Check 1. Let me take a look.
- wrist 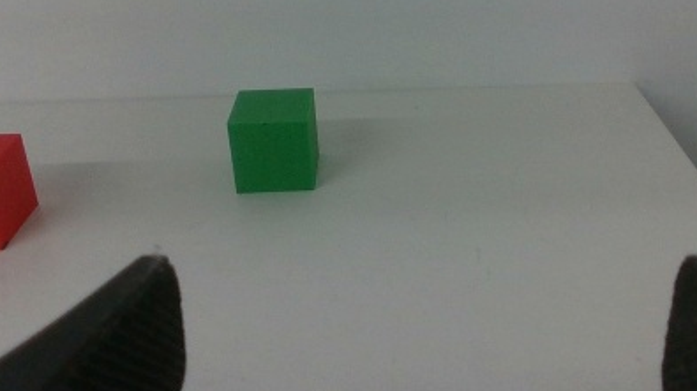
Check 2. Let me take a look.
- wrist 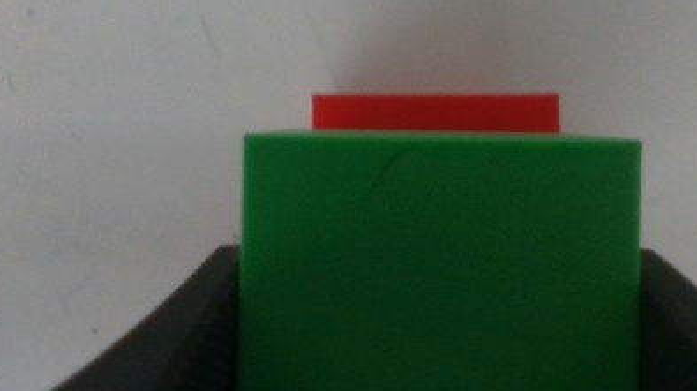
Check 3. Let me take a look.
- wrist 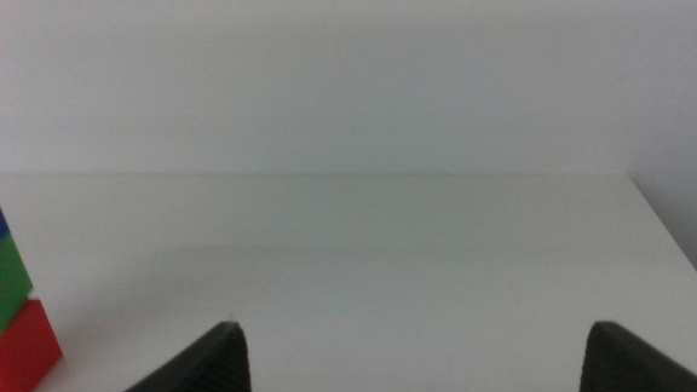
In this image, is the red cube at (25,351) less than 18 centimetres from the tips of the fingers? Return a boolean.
False
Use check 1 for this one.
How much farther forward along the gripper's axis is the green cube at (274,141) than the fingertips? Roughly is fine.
36 centimetres
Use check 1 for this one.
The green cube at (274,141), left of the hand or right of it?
Left
